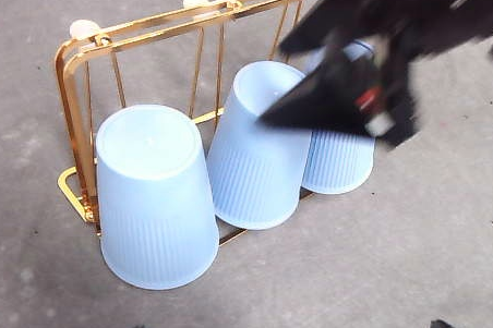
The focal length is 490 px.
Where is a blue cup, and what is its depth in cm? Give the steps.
Position in the image: (159, 235)
Edge pixels: (99, 200), (210, 194)
Size in pixels = √((210 − 99)² + (200 − 194)²) = 111 px
True size ≈ 6.7 cm
Depth = focal length × true size / size in pixels = 490 × 6.7 / 111 = 29.6 cm
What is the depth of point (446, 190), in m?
0.519
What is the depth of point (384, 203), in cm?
48.9
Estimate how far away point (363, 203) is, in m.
0.484
